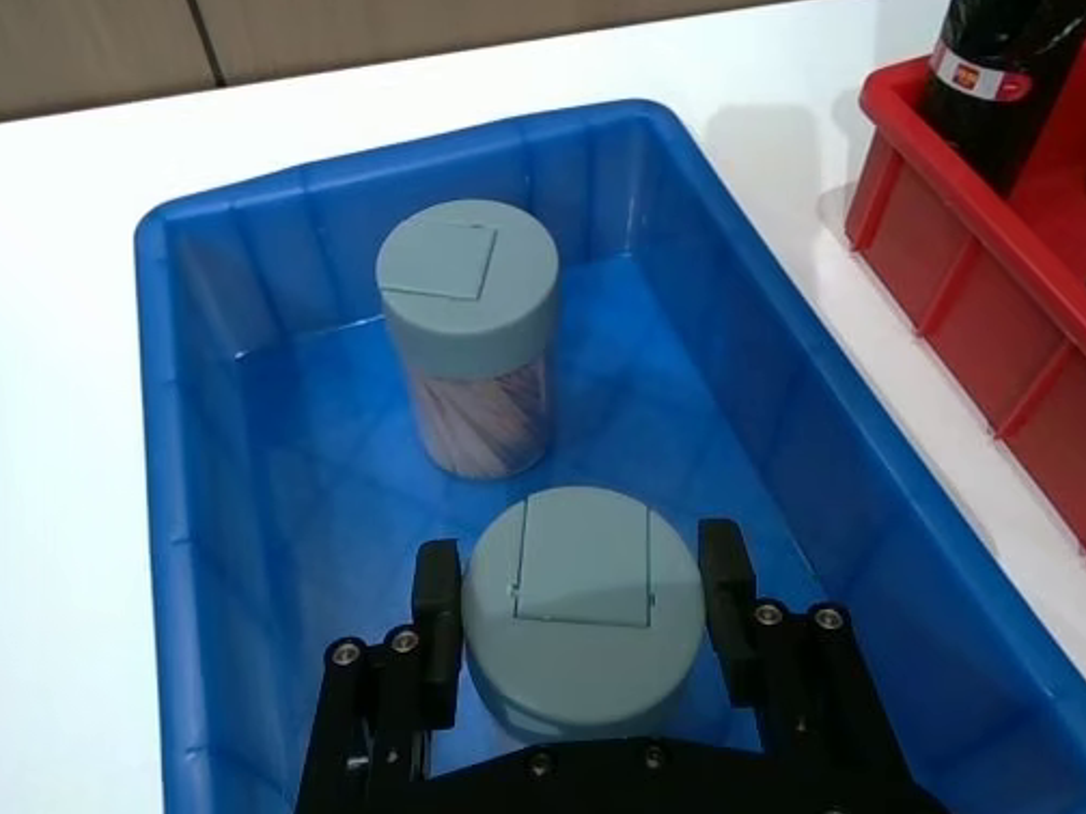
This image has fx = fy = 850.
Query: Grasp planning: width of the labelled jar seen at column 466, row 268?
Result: 40 mm
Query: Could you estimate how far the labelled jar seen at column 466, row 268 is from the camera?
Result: 217 mm
